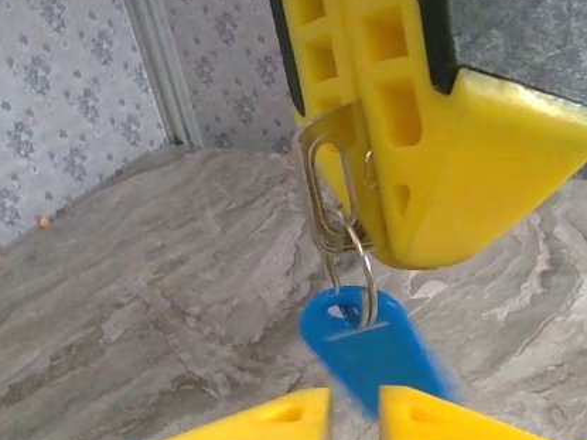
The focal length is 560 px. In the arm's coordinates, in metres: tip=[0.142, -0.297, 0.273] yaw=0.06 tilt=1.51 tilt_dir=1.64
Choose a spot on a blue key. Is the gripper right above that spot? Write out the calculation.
Blue key: at (374, 352)
Going straight down, the gripper lands: below the image
Gap right in the image ≈ 0.004 m
Gap up in the image ≈ 0.016 m
Image right, in the arm's axes = (cos(yaw), sin(yaw)) = (cos(0.06), sin(0.06)) = (0.998, 0.060)
Image up, in the arm's axes = (-sin(yaw), cos(yaw)) = (-0.060, 0.998)
Move = gap right * image right + gap up * image up = 0.004 * (0.998, 0.060) + 0.016 * (-0.060, 0.998) = (0.003, 0.016) m
Target = tip + move = (0.142, -0.297) + (0.003, 0.016) = (0.145, -0.281) m
Length of the move = sqrt(0.003^2 + 0.016^2) = 0.016 m
Lined up (within 0.02 m)? 0.016 < 0.02, so yes
